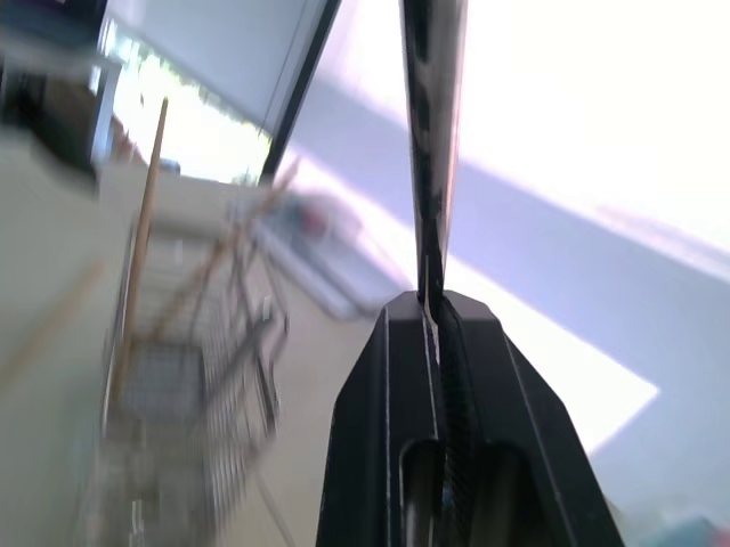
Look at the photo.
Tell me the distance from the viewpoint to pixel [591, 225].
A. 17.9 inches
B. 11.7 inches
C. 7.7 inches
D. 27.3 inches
D
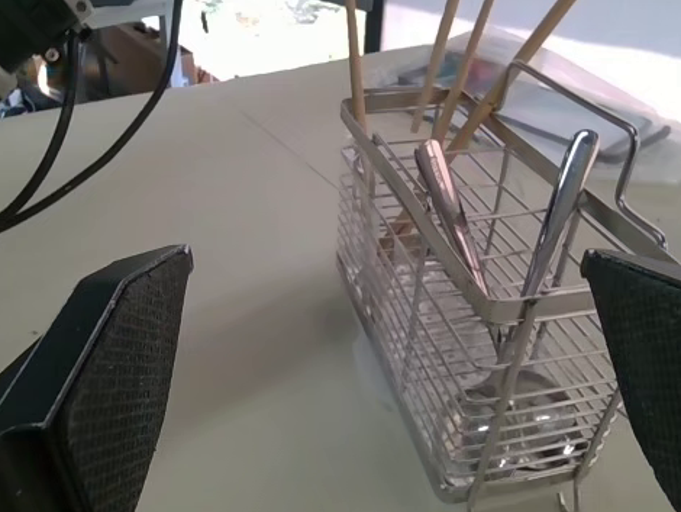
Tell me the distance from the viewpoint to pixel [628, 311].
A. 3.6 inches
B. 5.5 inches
A
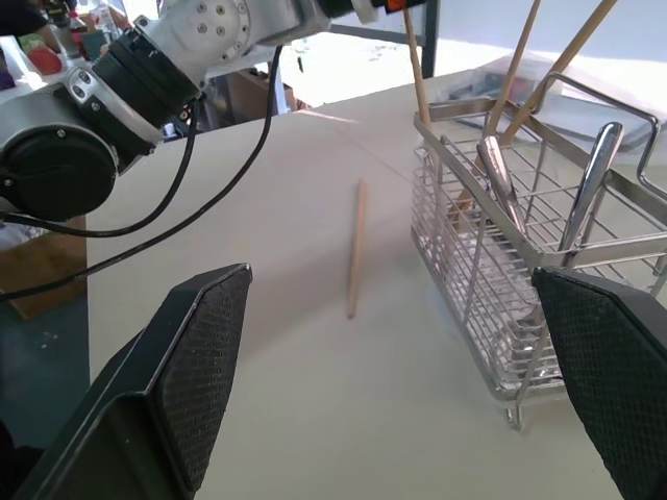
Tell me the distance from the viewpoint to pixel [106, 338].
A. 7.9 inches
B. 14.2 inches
B
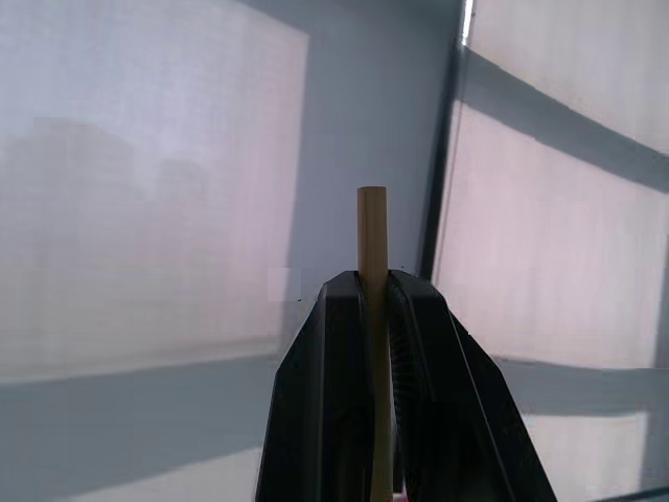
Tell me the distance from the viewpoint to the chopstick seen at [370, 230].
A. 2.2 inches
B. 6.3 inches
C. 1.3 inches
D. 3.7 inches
D
